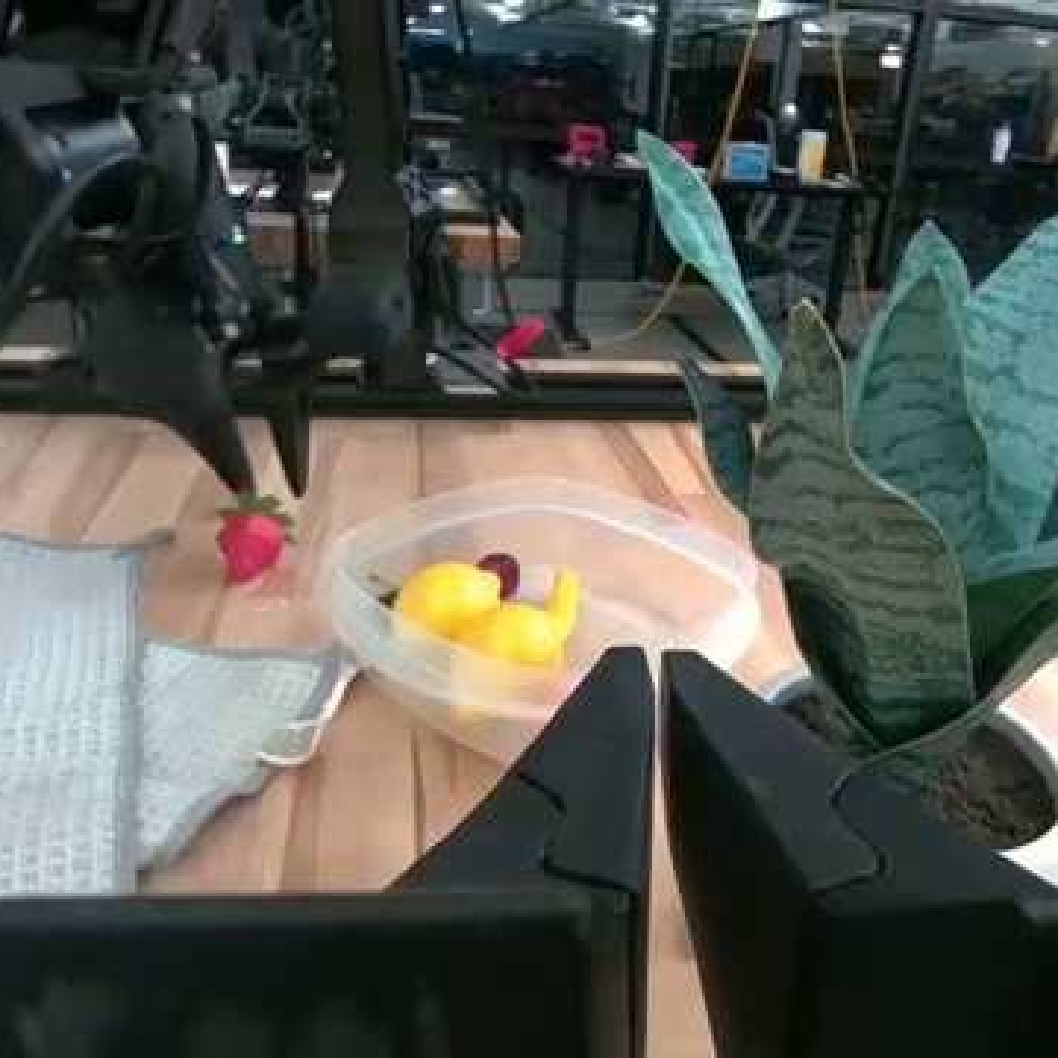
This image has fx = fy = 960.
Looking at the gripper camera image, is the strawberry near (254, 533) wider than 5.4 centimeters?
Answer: no
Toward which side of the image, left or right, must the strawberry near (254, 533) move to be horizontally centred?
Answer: right
